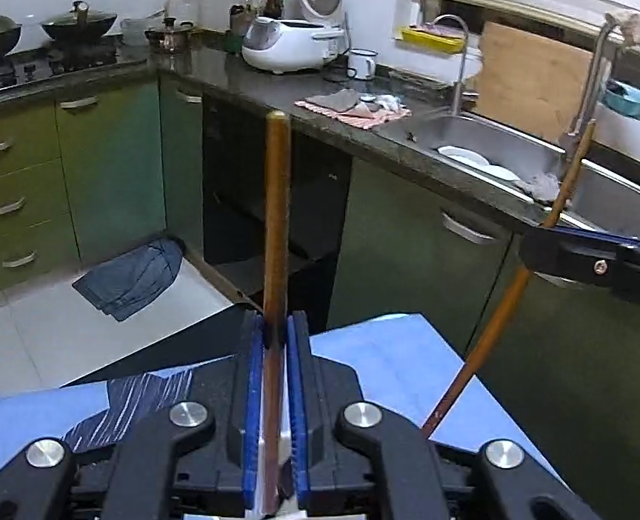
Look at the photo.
Input: At what distance from the camera does the spot at [608, 64] appear?
Output: 106.4 centimetres.
Input: At what distance from the camera does the grey cloth at [135, 275] appear?
Output: 172.1 centimetres.
Input: At what distance from the camera does the spot at [408, 474] appear?
Output: 6.7 centimetres.
